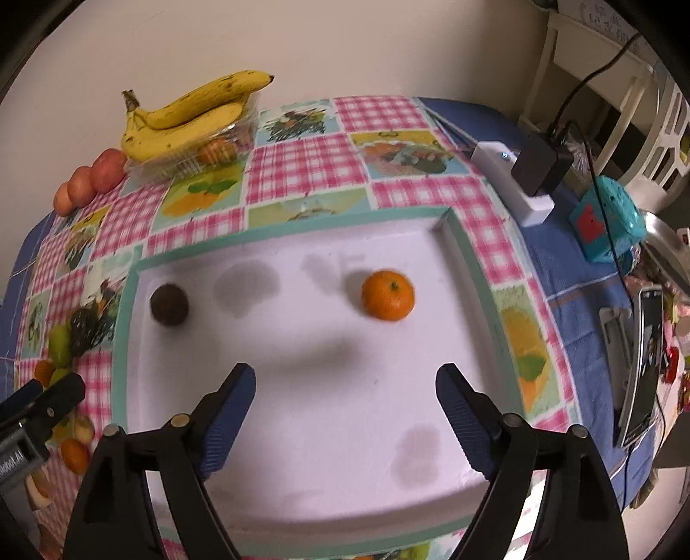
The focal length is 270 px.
Let me know the depth of the point at [476, 113]. I need it in millimetres. Digits only.
Answer:
325
Would you say the point at [364, 463] is behind the point at [364, 244], depth-wise, from the camera's view?
Answer:
no
Compute the depth difference, the point at [324, 240] minus the point at [320, 431]. I need it in millimetres. Digits only.
Answer:
52
